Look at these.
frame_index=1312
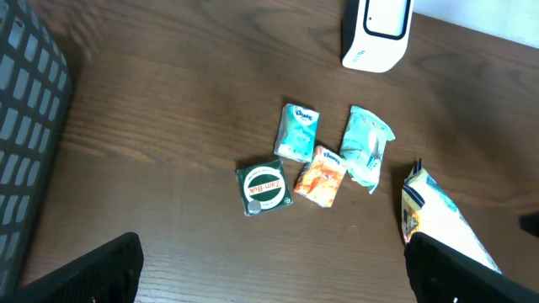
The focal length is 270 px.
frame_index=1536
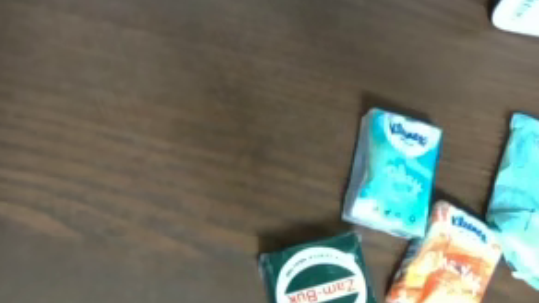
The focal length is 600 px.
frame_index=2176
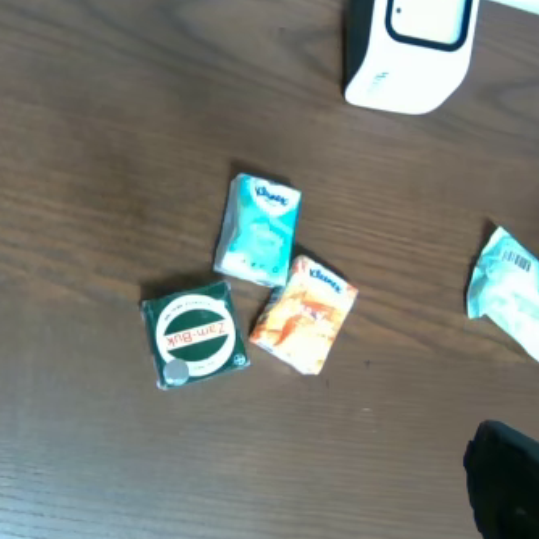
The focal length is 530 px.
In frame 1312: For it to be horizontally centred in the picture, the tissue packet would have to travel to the left.
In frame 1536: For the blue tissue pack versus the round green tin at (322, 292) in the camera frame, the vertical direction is up.
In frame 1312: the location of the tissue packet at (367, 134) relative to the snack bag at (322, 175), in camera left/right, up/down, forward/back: 7.0cm to the right, 5.8cm up and 2.4cm forward
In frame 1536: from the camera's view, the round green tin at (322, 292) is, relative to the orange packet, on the left.
